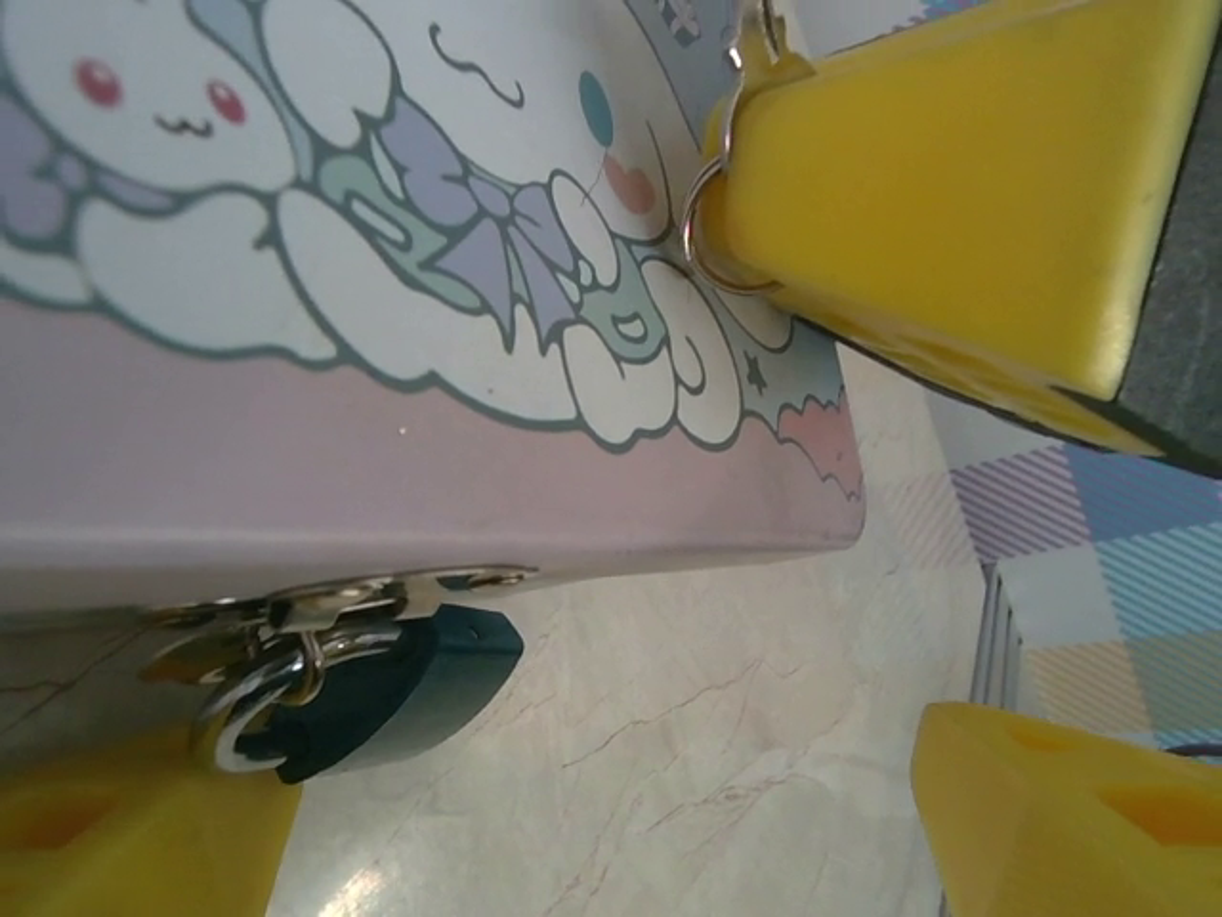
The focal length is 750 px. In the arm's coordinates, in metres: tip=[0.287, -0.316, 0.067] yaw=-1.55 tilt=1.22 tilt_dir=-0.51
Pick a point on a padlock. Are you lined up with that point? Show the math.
Padlock: pixel (384, 690)
Where the gripper would land if lowered vertically: (356, 770)
Offset right in the picture: about -0.027 m, ignoring height (the point only appears right of the landing spot because of the viewpoint)
Offset up in the picture: about 0.004 m
Picture right, in the arm's axes = (cos(yaw), sin(yaw)) = (cos(-1.55), sin(-1.55)) = (0.021, -1.000)
Picture up, in the arm's axes = (-sin(yaw), cos(yaw)) = (1.000, 0.021)
Move = offset right * picture right + offset up * picture up = -0.027 * (0.021, -1.000) + 0.004 * (1.000, 0.021) = (0.003, 0.027) m
New position = tip + move = (0.287, -0.316) + (0.003, 0.027) = (0.290, -0.289) m
Length of the move = sqrt(0.003^2 + 0.027^2) = 0.027 m
Lined up (within 0.02 m)? 0.027 >= 0.02, so no
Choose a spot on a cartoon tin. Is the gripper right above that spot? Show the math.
Cartoon tin: pixel (287, 457)
Where the gripper would land if lowered vertically: (356, 770)
Offset right in the picture: about -0.062 m
Offset up in the picture: about 0.005 m
Picture right, in the arm's axes = (cos(yaw), sin(yaw)) = (cos(-1.55), sin(-1.55)) = (0.021, -1.000)
Picture up, in the arm's axes = (-sin(yaw), cos(yaw)) = (1.000, 0.021)
Move = offset right * picture right + offset up * picture up = -0.062 * (0.021, -1.000) + 0.005 * (1.000, 0.021) = (0.004, 0.062) m
New position = tip + move = (0.287, -0.316) + (0.004, 0.062) = (0.291, -0.254) m
Length of the move = sqrt(0.004^2 + 0.062^2) = 0.062 m
Lined up (within 0.02 m)? 0.062 >= 0.02, so no
